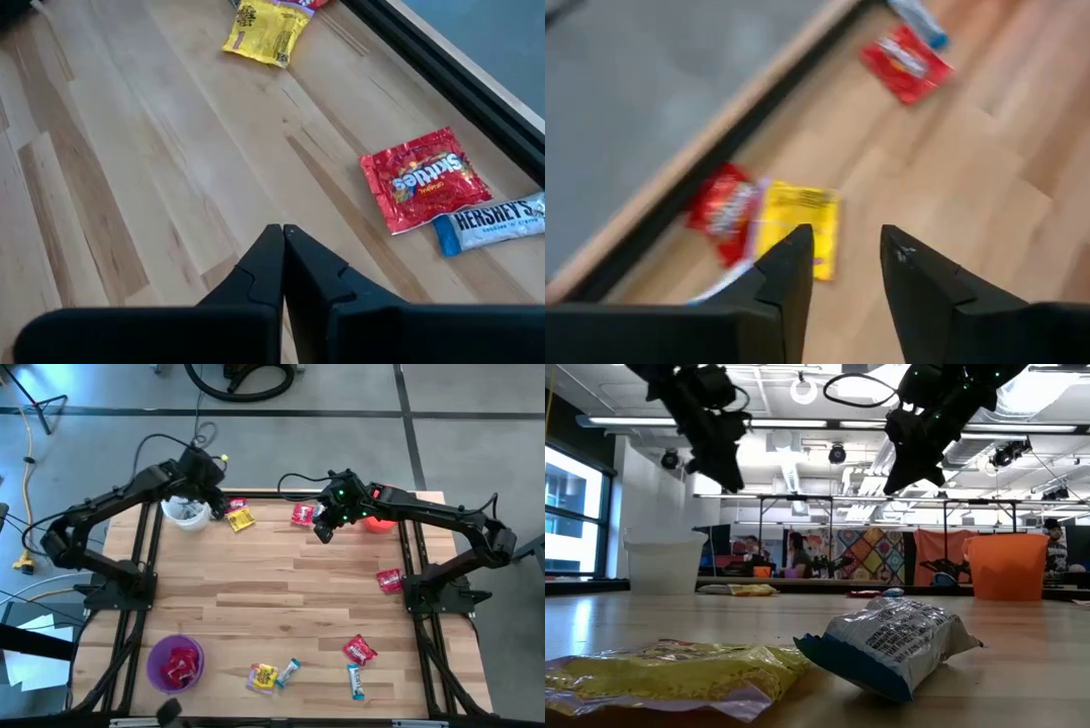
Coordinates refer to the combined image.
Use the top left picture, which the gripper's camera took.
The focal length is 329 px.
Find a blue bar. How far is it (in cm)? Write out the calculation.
Location: (500, 221)
Edges: (500, 203), (507, 239)
Size in the image = sqrt((507 - 500)^2 + (239 - 203)^2) = 37 px
Physical size ≈ 2.8 cm
Distance = focal length * physical size / size in the image = 329 * 2.8 / 37 = 24.9 cm
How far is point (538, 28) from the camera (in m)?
1.200
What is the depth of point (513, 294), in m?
0.238
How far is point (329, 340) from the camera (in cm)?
6.0
